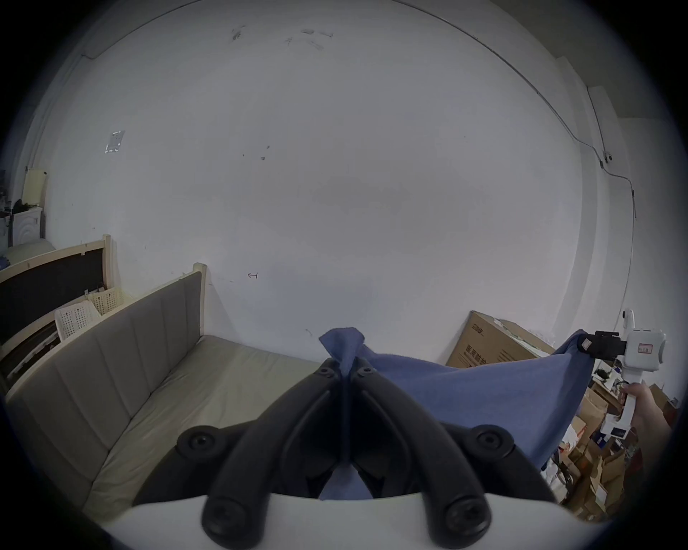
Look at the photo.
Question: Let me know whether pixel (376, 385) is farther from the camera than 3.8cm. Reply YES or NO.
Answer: YES

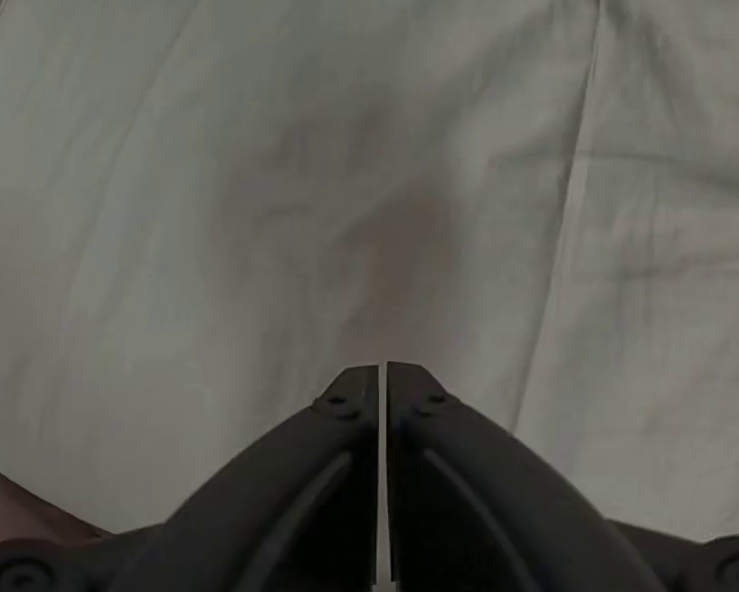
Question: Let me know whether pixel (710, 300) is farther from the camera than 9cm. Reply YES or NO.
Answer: YES

